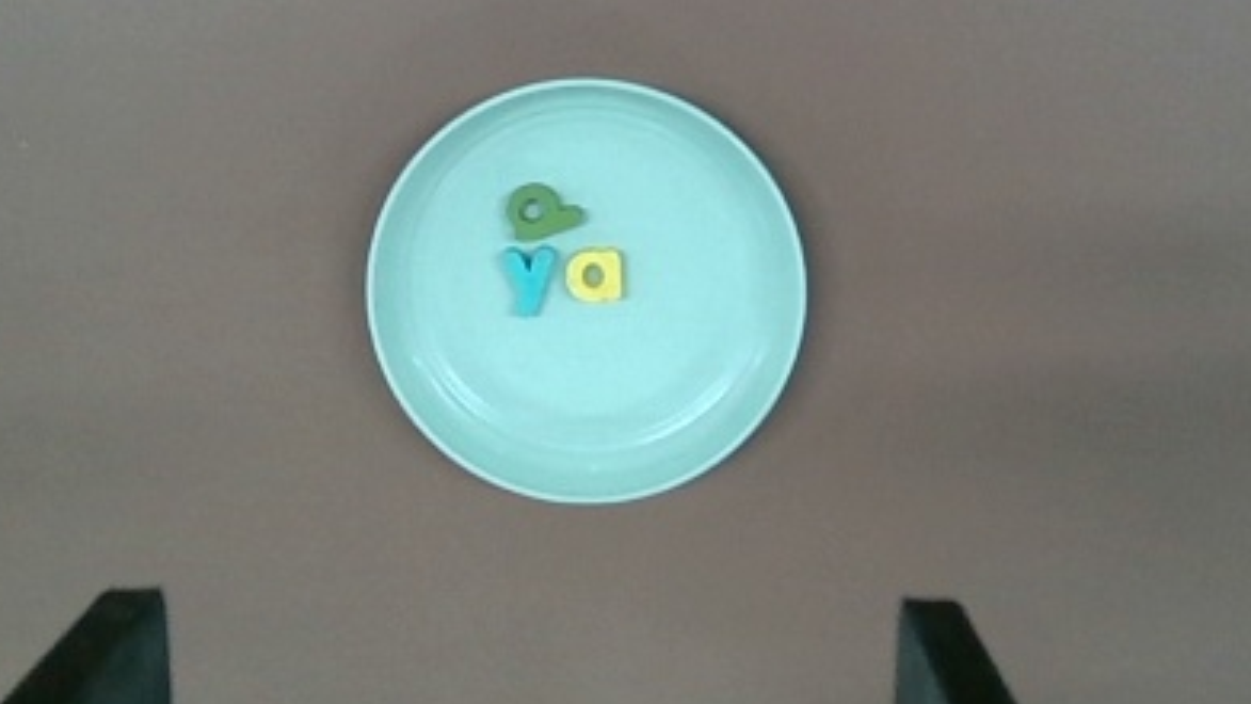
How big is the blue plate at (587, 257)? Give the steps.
Actual size ≈ 19.7 cm
Opposite edges: (369, 291), (804, 291)
Size in the image = 804 - 369 = 435 px
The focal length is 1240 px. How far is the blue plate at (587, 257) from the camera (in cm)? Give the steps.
Depth = focal length * actual size / size in the image = 1240 * 19.7 / 435 = 56.2 cm
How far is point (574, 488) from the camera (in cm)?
58.1
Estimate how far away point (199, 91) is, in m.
0.575
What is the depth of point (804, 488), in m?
0.599
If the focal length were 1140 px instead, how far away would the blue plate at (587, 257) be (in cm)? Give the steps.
Depth = focal length * actual size / size in the image = 1140 * 19.7 / 435 = 51.6 cm
